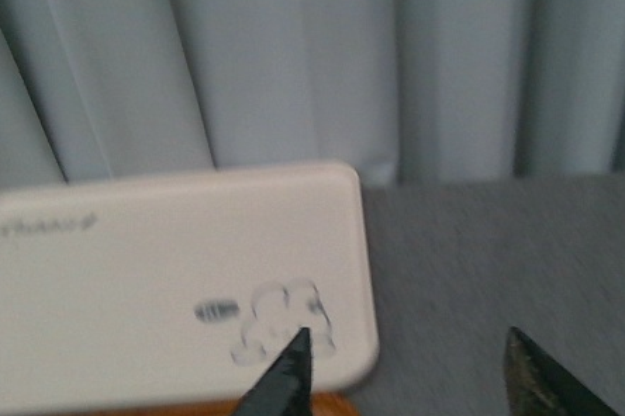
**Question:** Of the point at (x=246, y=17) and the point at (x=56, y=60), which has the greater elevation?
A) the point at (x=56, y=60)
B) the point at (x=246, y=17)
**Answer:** B

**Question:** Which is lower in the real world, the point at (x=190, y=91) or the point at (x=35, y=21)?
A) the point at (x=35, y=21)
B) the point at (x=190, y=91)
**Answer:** B

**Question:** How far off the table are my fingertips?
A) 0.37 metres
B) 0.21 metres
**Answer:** B

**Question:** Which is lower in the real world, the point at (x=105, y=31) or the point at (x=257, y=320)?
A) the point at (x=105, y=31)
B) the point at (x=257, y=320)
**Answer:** B

